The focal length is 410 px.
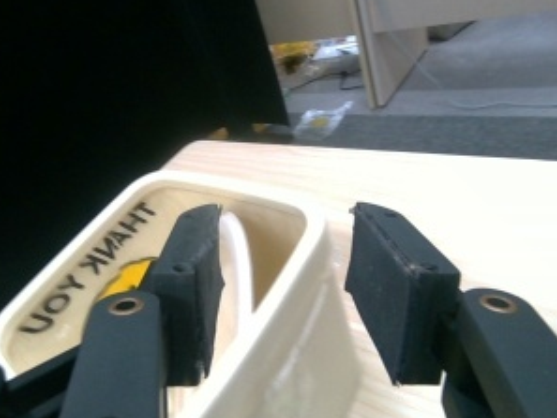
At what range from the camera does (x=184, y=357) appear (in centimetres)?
7.7

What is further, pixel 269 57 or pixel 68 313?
pixel 269 57

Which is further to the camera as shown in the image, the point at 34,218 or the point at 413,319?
the point at 34,218

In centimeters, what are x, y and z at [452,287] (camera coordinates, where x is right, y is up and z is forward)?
(3.1, -1.4, 7.5)

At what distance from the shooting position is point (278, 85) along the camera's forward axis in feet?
5.04

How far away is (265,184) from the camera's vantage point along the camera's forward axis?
505 mm

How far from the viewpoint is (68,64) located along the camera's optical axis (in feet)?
3.77

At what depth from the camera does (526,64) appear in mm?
1711

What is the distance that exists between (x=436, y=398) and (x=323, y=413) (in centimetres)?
7.9

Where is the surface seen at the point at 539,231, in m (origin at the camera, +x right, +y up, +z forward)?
(0.206, -0.018, 0.337)

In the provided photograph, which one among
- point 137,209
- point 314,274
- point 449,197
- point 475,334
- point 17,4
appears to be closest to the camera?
point 475,334

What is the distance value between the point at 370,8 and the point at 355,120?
44.0cm

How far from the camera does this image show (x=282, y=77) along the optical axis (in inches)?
93.31

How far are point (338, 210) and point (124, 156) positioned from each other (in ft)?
3.71

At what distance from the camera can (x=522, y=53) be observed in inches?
70.12

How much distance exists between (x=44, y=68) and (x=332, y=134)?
3.650ft

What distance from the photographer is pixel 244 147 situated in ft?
1.94

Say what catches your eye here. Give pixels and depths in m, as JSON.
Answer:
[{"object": "container", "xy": [293, 291], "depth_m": 0.181}]
